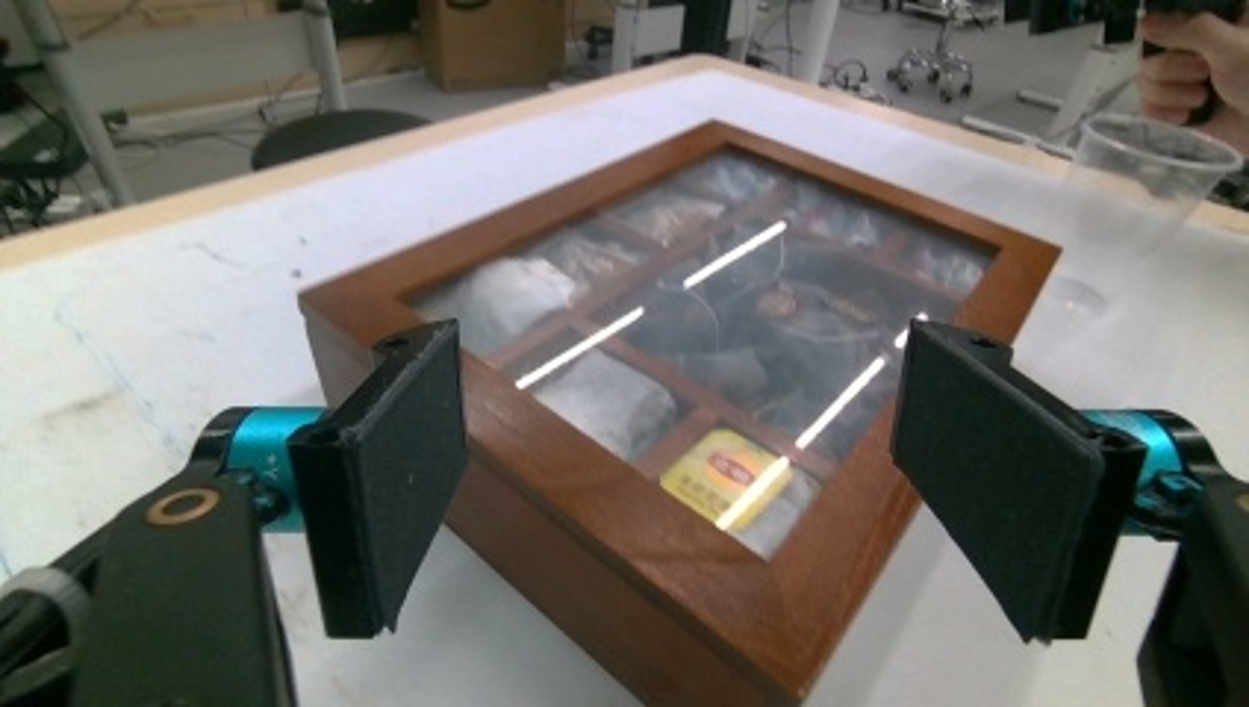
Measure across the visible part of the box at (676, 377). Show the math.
Physical size ≈ 19.2 cm
Opposite edges: (434, 240), (911, 510)
Size in the image = √((911 - 434)² + (510 - 240)²) = 548 px
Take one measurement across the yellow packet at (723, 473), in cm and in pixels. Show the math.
Physical size ≈ 2.6 cm
Opposite edges: (695, 445), (758, 507)
Size in the image = √((758 - 695)² + (507 - 445)²) = 88 px
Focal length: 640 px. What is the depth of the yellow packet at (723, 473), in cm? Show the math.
Depth = focal length × physical size / size in the image = 640 × 2.6 / 88 = 18.9 cm
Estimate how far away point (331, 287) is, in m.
0.222
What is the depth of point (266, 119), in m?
2.169
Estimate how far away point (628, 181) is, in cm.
31.2
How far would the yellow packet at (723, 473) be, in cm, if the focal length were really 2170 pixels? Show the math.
Depth = focal length × physical size / size in the image = 2170 × 2.6 / 88 = 64.1 cm
